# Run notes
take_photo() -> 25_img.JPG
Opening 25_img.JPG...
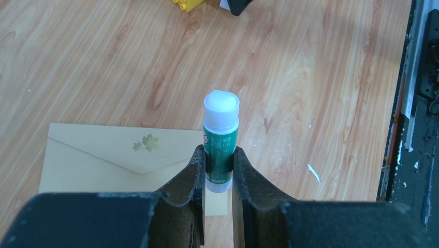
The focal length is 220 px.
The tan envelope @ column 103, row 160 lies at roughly 273 mm from the camera.
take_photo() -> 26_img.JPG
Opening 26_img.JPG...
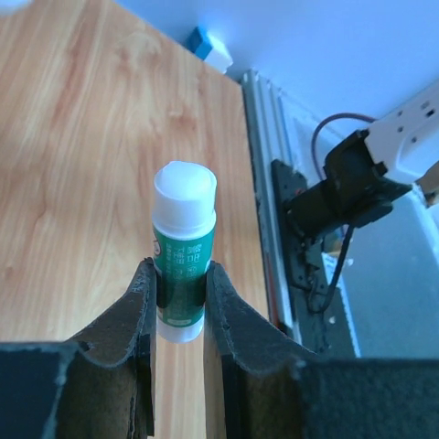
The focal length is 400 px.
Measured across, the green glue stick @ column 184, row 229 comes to 18 mm.
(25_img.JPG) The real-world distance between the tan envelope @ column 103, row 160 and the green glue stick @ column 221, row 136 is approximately 216 mm.
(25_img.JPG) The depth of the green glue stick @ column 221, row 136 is 117 mm.
